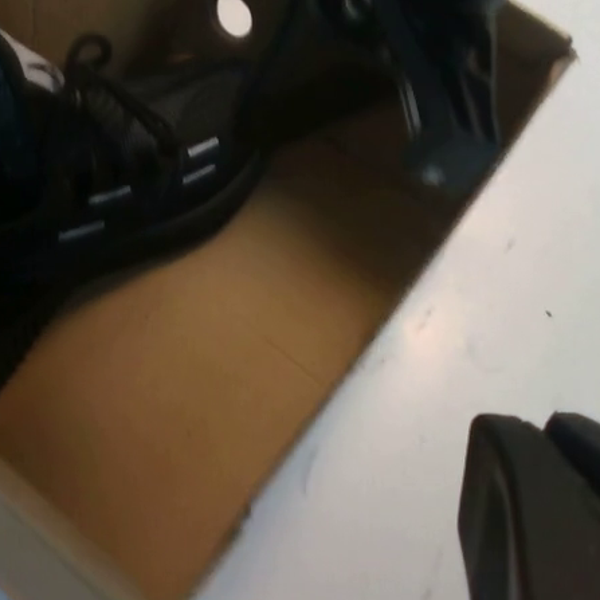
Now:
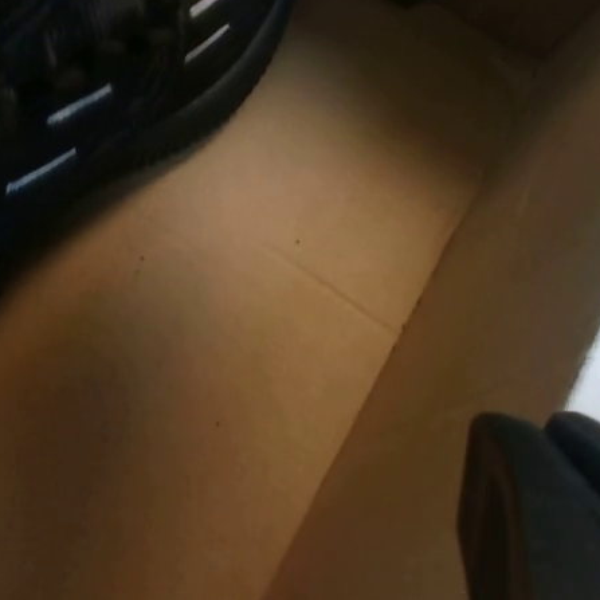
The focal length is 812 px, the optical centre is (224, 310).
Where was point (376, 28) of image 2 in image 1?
[329, 183]
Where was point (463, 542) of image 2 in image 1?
on the gripper
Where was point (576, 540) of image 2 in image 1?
on the gripper
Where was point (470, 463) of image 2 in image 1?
on the gripper
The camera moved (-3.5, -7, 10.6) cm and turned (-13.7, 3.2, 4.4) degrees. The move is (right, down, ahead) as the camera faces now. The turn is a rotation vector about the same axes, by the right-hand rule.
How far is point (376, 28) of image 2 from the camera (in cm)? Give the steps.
In image 1: (329, 183)
Lens distortion: small
Corrected for the turn = (329, 183) rotated by (13.7, -3.2, -4.4) degrees = (270, -33)
Shift in x = 270 - 376 = -106 px
Pixels from centre = 270 - 224 = 46 px
Depth = (focal length * move right - pixels from centre * move ahead) / shift = (812 * (-3.5) - 46 * 10.6) / (-106) = (-2842 - 487.6) / (-106) = -3329.6 / (-106) = 31.4 cm
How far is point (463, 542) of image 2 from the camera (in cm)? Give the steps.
In image 1: it moves with the camera, so can't triangulate
Estimated depth ~ 11.5 cm
